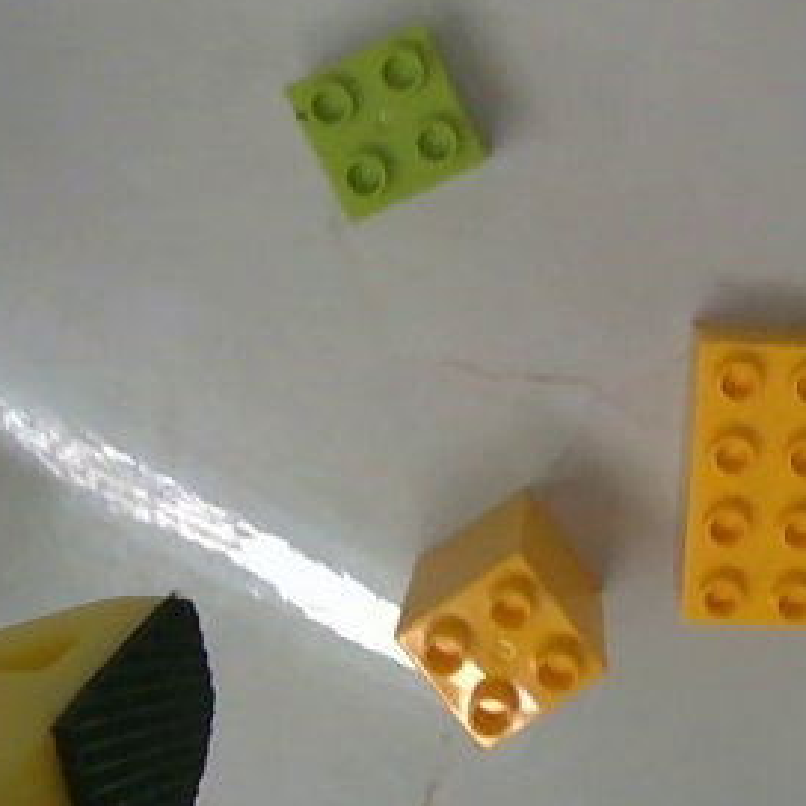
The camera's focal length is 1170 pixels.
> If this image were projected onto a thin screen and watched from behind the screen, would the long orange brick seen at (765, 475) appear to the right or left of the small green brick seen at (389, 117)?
Left
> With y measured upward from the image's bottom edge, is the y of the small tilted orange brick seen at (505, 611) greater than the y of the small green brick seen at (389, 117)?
No
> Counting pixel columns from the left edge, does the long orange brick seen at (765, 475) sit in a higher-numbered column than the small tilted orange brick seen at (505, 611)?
Yes
